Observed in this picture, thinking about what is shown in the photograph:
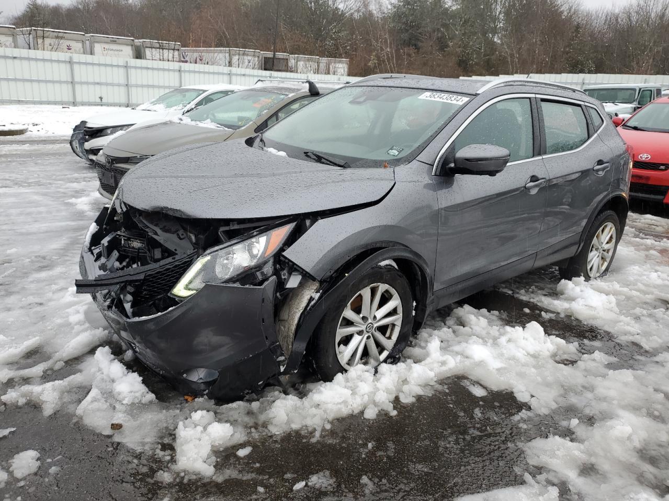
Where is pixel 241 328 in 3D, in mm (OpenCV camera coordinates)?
(-437, 368, 2580)

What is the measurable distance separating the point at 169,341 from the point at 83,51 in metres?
31.5

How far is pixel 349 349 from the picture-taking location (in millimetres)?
3076

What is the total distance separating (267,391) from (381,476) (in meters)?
0.86

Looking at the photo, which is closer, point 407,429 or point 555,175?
point 407,429

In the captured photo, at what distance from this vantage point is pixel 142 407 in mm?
2910

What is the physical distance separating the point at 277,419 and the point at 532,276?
3.49 m

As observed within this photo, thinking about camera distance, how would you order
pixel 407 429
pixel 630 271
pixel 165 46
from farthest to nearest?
pixel 165 46, pixel 630 271, pixel 407 429

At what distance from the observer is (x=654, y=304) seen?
4.71m

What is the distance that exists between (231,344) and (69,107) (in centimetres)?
2192

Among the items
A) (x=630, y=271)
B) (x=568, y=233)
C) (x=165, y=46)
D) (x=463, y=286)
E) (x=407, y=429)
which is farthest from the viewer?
(x=165, y=46)

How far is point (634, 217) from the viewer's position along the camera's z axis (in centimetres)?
809

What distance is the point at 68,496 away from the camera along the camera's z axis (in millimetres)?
2299

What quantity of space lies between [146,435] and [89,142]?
25.8ft

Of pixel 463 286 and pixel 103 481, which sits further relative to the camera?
pixel 463 286

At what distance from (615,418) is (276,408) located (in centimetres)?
186

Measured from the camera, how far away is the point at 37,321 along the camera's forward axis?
12.5 feet

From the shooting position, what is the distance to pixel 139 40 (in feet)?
101

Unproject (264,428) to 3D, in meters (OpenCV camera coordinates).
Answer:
(-0.35, 0.90, 2.78)

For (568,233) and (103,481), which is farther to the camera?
(568,233)

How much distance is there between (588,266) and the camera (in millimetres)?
5007

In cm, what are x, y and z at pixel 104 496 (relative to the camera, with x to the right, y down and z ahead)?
(-97, 103, 231)

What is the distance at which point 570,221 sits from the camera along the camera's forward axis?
4.48 m
